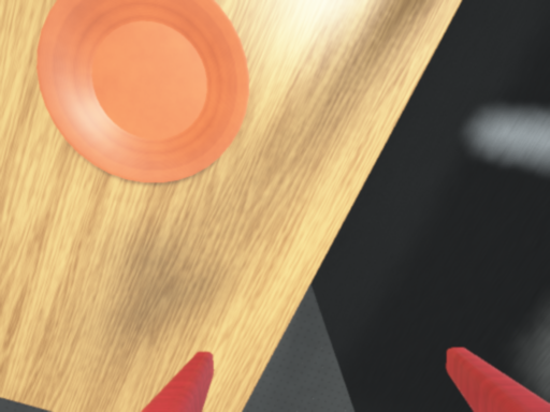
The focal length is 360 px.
1. Tell me which of the spot at pixel (448, 33) and the spot at pixel (242, 180) sits nearer to the lens.
The spot at pixel (242, 180)
2. Distance of the plate seen at (144, 84) from camera < 21 centimeters? (yes/no)
No
3. Which one is more distant from the lens: the spot at pixel (469, 220) or the spot at pixel (446, 402)?
The spot at pixel (469, 220)
4. What depth would a depth sensor at the camera report for the spot at pixel (417, 261)? Measure in cm.
72.4 centimeters
5. How far does the camera sit from the spot at pixel (278, 94)? Measure in cm.
36.5 centimeters
6. how far between the spot at pixel (448, 33) and the plate seen at (144, 84)
Measure in cm.
95.0 centimeters
